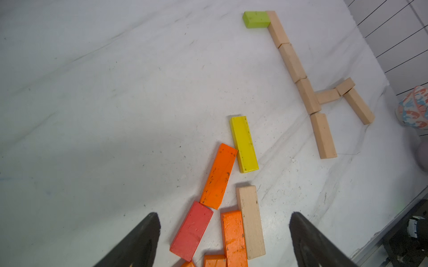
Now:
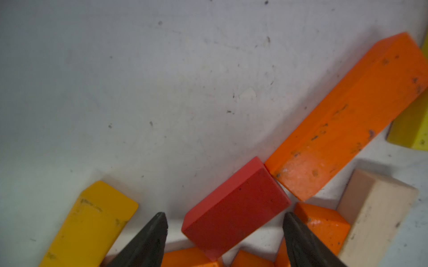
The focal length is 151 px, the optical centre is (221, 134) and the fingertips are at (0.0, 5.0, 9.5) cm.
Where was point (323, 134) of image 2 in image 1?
[213, 180]
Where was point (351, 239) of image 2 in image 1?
[243, 217]
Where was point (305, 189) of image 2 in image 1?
[215, 203]
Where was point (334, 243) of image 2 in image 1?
[238, 222]
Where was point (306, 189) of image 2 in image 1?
[216, 203]
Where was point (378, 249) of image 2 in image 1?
[256, 216]
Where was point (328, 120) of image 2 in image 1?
[212, 174]
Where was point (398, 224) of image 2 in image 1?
[257, 201]
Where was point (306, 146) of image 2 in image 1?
[209, 186]
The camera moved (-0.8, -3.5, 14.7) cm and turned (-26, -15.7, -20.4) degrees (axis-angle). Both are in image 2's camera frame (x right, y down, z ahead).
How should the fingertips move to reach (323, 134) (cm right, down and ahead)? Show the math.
In image 1: (213, 180)
Lens distortion: small
Without the rotation = (213, 180) rotated by (26, 15.7, 20.4) degrees = (251, 113)
Parallax in x = 251 - 323 = -72 px
Pixels from centre = 251 - 221 = 30 px
Depth = (focal length × move right - pixels from centre × move ahead) / parallax = (151 × (-0.8) - 30 × 14.7) / (-72) = (-120.8 - 441) / (-72) = -561.8 / (-72) = 7.8 cm
Right of the camera = (x - centre x) × depth / focal length = (323 - 221) × 7.8 / 151 = 5.3 cm
Down from the camera = (y - centre y) × depth / focal length = (134 - 134) × 7.8 / 151 = 0.0 cm
Offset = (right, down, depth) - fingertips = (5.3, 0.0, 7.8) - (0.0, 5.0, 9.5) = (5.3, -5.0, -1.7) cm
Between the fingers? no
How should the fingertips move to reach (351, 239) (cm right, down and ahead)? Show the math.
In image 1: (243, 217)
Lens distortion: small
Without the rotation = (243, 217) rotated by (26, 15.7, 20.4) degrees = (264, 154)
Parallax in x = 264 - 351 = -87 px
Pixels from centre = 264 - 221 = 43 px
Depth = (focal length × move right - pixels from centre × move ahead) / parallax = (151 × (-0.8) - 43 × 14.7) / (-87) = (-120.8 - 632.1) / (-87) = -752.9 / (-87) = 8.7 cm
Right of the camera ≈ 7.5 cm
Down from the camera ≈ 5.7 cm
Offset = (right, down, depth) - fingertips = (7.5, 5.7, 8.7) - (0.0, 5.0, 9.5) = (7.5, 0.7, -0.8) cm
Between the fingers? no
